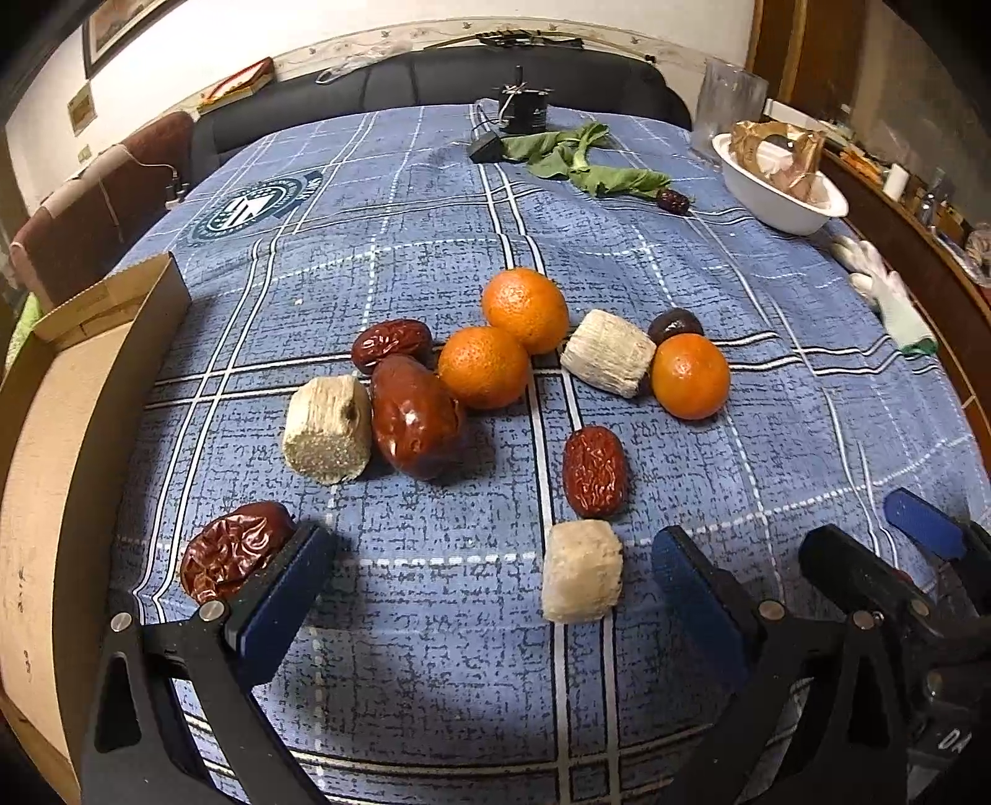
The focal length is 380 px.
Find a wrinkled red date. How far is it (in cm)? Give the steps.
Location: (596, 474)
Edge pixels: (562, 472), (628, 472)
Span in pixels = 628 - 562 = 66 px
Physical span ≈ 2.0 cm
Depth = focal length · physical span / span in pixels = 380 · 2.0 / 66 = 11.5 cm
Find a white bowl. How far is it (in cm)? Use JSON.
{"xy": [775, 208], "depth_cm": 22.3}
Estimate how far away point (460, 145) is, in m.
0.309
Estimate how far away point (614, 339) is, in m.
0.130
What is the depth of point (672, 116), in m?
0.839
